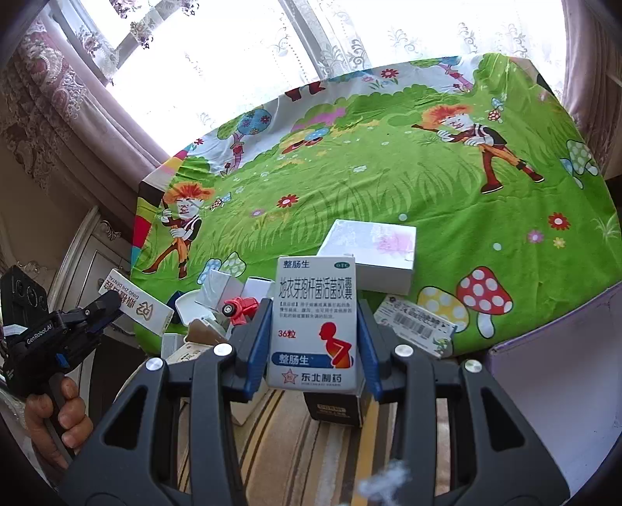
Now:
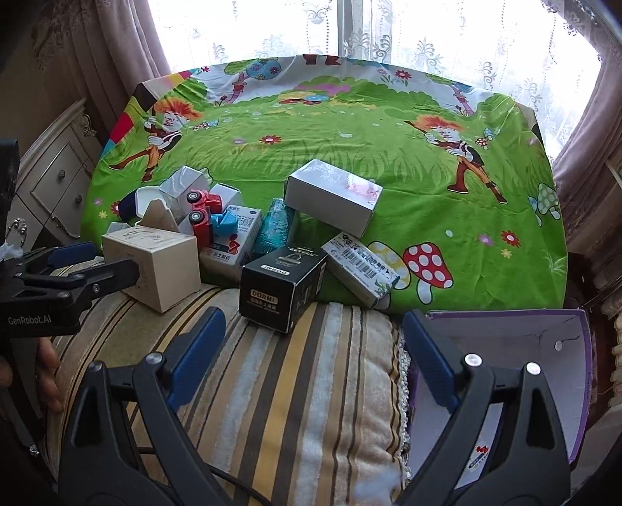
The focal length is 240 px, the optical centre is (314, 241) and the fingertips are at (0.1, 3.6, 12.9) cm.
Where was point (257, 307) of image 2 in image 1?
[327, 414]
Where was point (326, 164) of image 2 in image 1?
[350, 223]
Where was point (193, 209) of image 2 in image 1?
[233, 323]
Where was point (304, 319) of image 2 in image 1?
[371, 411]
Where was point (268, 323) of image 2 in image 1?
[339, 421]
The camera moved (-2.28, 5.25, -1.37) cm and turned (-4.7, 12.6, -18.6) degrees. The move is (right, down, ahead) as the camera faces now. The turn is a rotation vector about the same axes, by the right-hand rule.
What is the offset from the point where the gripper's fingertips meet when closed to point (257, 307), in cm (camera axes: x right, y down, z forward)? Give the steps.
Match in image 1: (327, 414)
Lens distortion: too large to triangulate
Depth by eye ≈ 15.2 cm
Right of the camera ≈ -3.8 cm
Down from the camera ≈ 4.3 cm
Offset = (right, down, depth) − fingertips = (-3.8, 4.3, 15.2) − (0.1, 3.6, 12.9) = (-3.9, 0.7, 2.3) cm
Between the fingers? no
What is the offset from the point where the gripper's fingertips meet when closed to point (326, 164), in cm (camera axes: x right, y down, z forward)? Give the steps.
Match in image 1: (350, 223)
Lens distortion: small
Without the rotation = (350, 223) rotated by (4.7, -12.6, 18.6) degrees = (305, 208)
Shift in y = 208 − 164 = 44 px
Pixels from centre = 208 − 241 = -33 px
Depth = (focal length × move down − pixels from centre × move ahead) ÷ shift = (240 × 5.25 − (-33) × (-1.37)) ÷ 44 = (1260 − 45.21) ÷ 44 = 1214.79 ÷ 44 = 27.6 cm
Right of the camera ≈ 1.4 cm
Down from the camera ≈ -9.2 cm
Offset = (right, down, depth) − fingertips = (1.4, -9.2, 27.6) − (0.1, 3.6, 12.9) = (1.3, -12.8, 14.7) cm
Between the fingers? no
